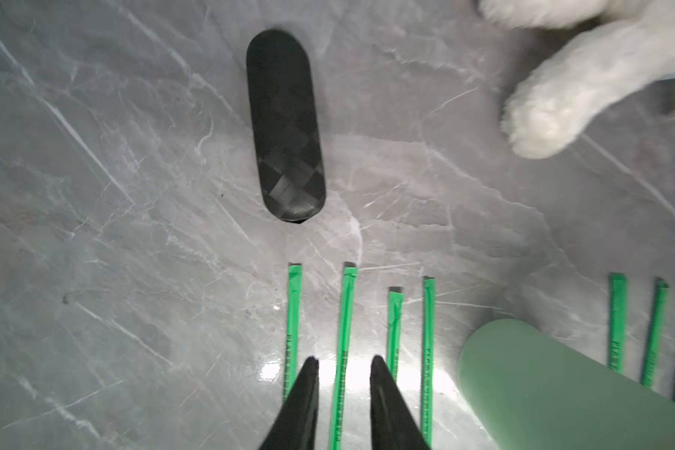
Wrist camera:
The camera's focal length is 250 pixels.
Question: Give me the side offset to the black oval case seen at 283,114, measured from the fingertips.
Answer: 5.7 centimetres to the left

Question: Is the gripper going to be short of the black oval case seen at 283,114 even after moving 13 centimetres in the direction it points?
Answer: yep

Question: Along the line the hand is pointing, how far ahead of the fingertips does the white plush toy seen at 636,61 lie?
Answer: 16.3 centimetres

Question: Which way, up or down in the wrist camera picture, should the jaws move so they point straight at the white plush toy seen at 636,61?
Answer: up

